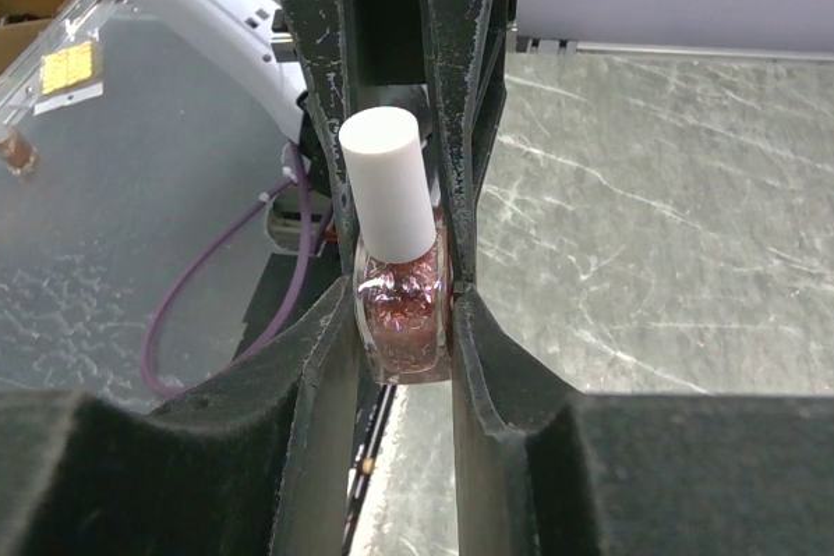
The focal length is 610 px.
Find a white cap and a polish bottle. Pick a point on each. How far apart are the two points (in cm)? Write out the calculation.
White cap: pixel (381, 131), depth ≈ 11.7 cm
Polish bottle: pixel (400, 255), depth ≈ 12.8 cm
Difference across the image ≈ 2.5 cm
Depth difference = 12.8 - 11.7 = 1.1 cm
Distance = √(difference across the image² + depth difference²) = √(2.5² + 1.1²) = 2.7 cm
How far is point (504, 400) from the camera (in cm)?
7.8
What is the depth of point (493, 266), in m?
0.477
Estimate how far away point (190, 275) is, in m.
0.508
